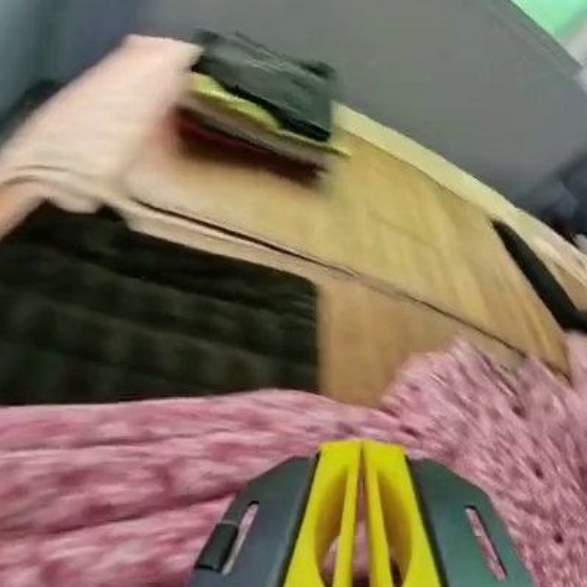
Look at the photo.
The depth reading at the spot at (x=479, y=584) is 0.059 m.
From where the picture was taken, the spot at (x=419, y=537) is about 0.073 m away.
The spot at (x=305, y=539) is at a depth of 0.076 m.
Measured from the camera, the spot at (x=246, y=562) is 0.070 m away.
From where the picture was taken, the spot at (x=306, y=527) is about 0.079 m away.
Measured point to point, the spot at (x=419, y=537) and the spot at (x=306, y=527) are 0.025 m apart.
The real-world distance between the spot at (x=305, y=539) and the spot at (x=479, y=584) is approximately 0.038 m.
